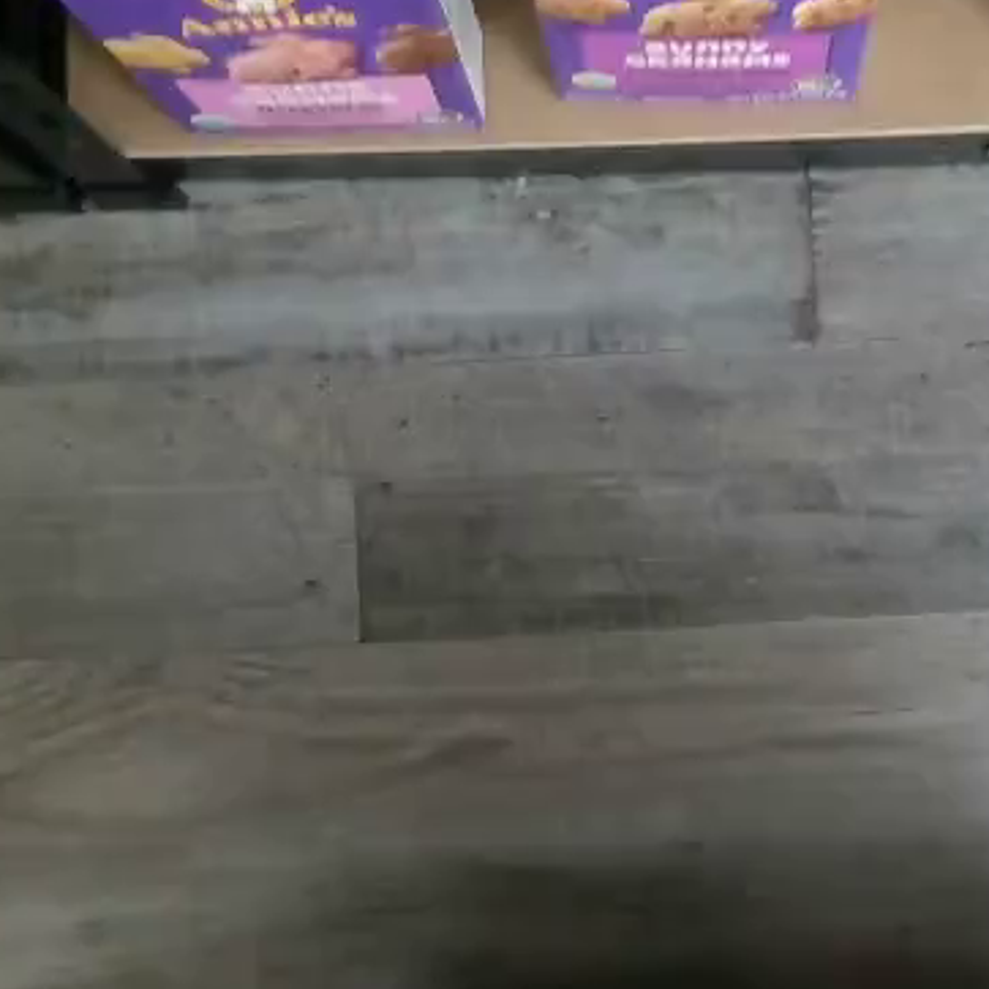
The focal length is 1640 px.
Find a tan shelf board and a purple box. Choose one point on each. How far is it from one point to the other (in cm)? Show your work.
Tan shelf board: pixel (952, 66), depth ≈ 77.5 cm
Purple box: pixel (649, 17), depth ≈ 67.4 cm
Difference across the image ≈ 14.1 cm
Depth difference = 77.5 − 67.4 = 10.1 cm
Total distance = √(difference across the image² + depth difference²) = √(14.1² + 10.1²) = 17.3 cm
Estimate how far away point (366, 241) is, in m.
0.848
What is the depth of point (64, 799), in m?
0.835
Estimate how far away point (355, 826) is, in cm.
83.1
